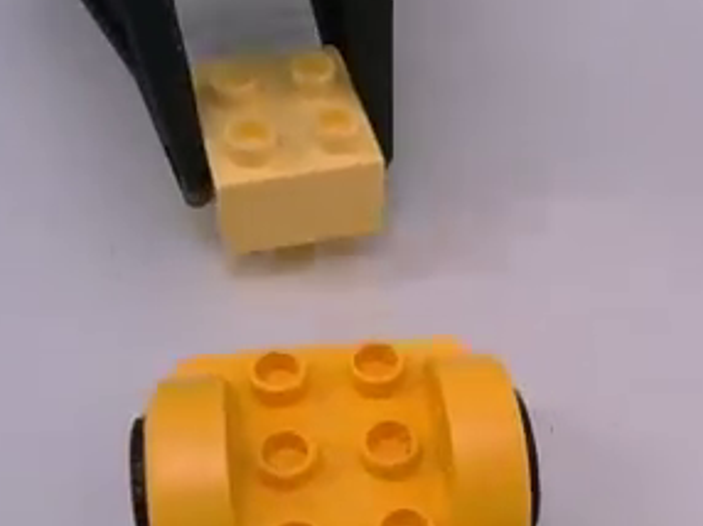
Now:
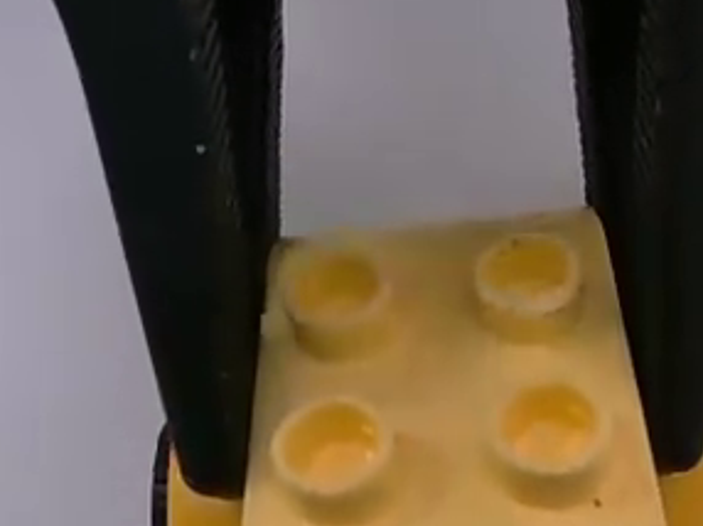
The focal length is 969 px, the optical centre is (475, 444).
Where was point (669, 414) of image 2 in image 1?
moved
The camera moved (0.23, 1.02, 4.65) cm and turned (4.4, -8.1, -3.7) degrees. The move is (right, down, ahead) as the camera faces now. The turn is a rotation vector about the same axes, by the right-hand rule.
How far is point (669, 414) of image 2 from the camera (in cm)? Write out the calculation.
Same point in image 1: it moved, so can't triangulate
Estimated depth: about 8.6 cm
